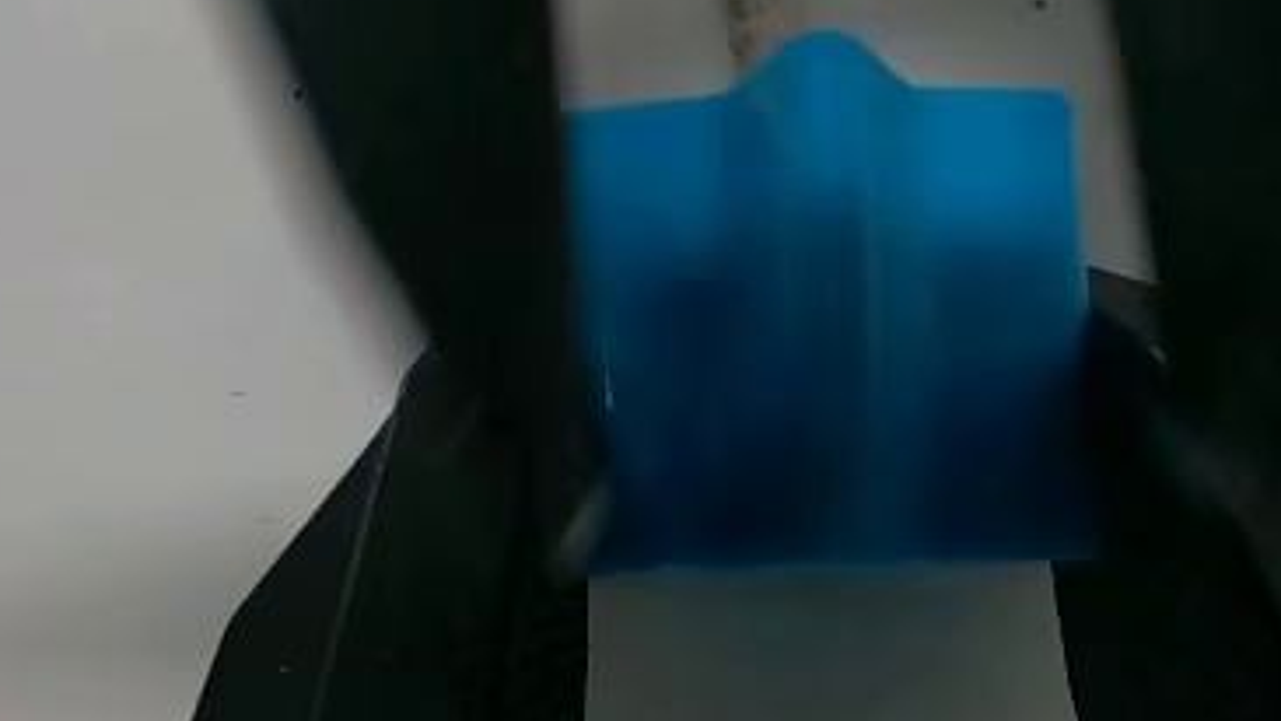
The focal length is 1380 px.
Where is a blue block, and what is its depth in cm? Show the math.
Position in the image: (838, 323)
Opposite edges: (820, 33), (844, 568)
Size in pixels = √((844 - 820)² + (568 - 33)²) = 536 px
True size ≈ 3.0 cm
Depth = focal length · true size / size in pixels = 1380 · 3.0 / 536 = 7.7 cm
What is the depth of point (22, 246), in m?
0.10
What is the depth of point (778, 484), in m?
0.08
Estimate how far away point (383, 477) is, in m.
0.07
